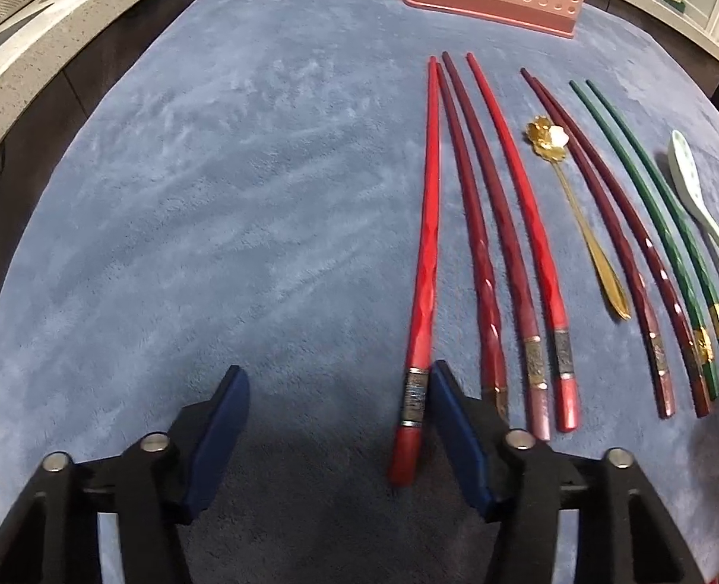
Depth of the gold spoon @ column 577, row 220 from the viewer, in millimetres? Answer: 157
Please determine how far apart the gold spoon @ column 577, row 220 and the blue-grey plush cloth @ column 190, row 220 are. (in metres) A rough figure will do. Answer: 0.18
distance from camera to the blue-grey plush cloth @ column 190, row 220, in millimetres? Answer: 147
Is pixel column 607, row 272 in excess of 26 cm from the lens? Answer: No.
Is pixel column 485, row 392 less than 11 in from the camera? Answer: Yes.
